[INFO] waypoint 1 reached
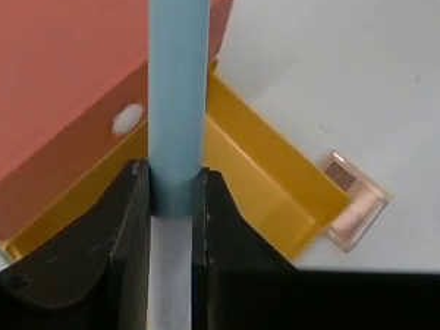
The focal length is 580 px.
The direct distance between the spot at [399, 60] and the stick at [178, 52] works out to 0.52 m.
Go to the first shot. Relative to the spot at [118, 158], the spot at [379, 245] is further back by 0.09 m.
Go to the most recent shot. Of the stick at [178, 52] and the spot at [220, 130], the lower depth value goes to the stick at [178, 52].
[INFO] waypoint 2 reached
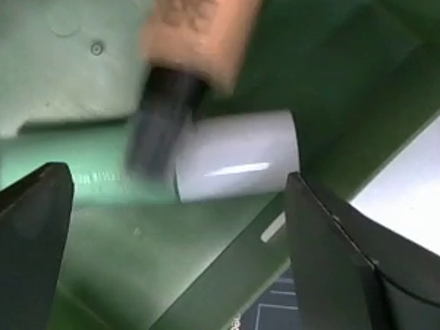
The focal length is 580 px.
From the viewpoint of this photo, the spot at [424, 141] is 0.24 m away.
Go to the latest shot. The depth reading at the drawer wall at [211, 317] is 0.21 m.
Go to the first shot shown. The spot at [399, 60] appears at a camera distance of 0.60 m.
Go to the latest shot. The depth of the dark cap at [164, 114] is 0.19 m.
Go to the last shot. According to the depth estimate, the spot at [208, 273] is 0.24 m from the camera.
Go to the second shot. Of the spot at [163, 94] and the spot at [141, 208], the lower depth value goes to the spot at [163, 94].
